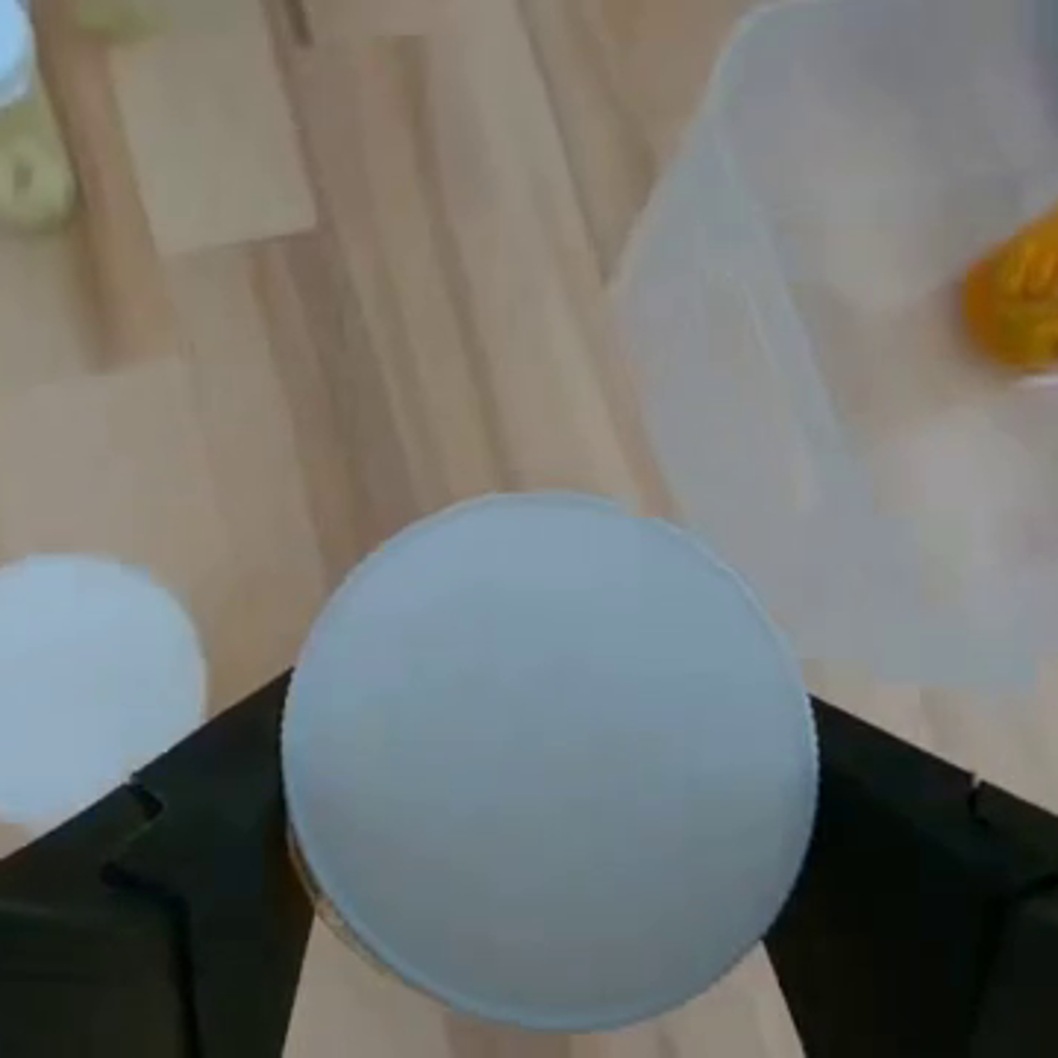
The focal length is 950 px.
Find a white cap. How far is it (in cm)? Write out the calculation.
Position in the image: (551, 745)
Endpoints: (283, 762), (815, 762)
Apparent size = 815 − 283 = 532 px
Actual size ≈ 4.5 cm
Depth = focal length × actual size ÷ apparent size = 950 × 4.5 ÷ 532 = 8.0 cm
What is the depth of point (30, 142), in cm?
21.1
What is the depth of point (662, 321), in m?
0.23
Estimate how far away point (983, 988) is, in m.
0.06
